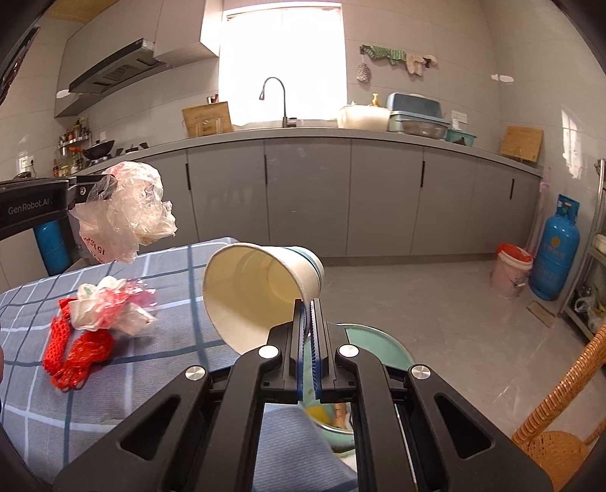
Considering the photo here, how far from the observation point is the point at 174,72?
125.0 centimetres

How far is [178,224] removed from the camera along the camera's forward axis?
122.8 cm

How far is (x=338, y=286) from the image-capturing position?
1206mm

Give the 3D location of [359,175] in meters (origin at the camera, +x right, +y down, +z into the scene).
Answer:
(0.279, -0.368, 1.116)

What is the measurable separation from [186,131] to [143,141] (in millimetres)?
515

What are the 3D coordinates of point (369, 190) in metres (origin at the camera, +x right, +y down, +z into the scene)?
(0.339, -0.301, 1.149)

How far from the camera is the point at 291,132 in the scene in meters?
1.017

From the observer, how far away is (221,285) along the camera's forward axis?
0.459 feet

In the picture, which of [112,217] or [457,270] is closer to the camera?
[112,217]

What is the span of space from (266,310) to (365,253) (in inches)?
48.05

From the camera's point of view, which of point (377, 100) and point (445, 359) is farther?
point (377, 100)

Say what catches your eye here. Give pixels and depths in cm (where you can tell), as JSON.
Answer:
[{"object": "red net bag", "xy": [72, 352]}, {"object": "red liner", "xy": [516, 253]}, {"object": "white paper cup", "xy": [257, 291], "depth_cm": 15.9}, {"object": "teal round bin", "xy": [378, 348]}, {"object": "blue gas cylinder", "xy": [556, 253]}, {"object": "wicker chair", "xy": [568, 397]}]

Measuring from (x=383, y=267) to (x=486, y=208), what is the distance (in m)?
0.822

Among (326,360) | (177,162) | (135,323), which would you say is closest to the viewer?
(326,360)

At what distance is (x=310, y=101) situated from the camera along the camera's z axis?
142.3cm

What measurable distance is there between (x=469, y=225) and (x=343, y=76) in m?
1.341

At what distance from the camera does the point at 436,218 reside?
1.210m

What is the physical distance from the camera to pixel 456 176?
109.2cm
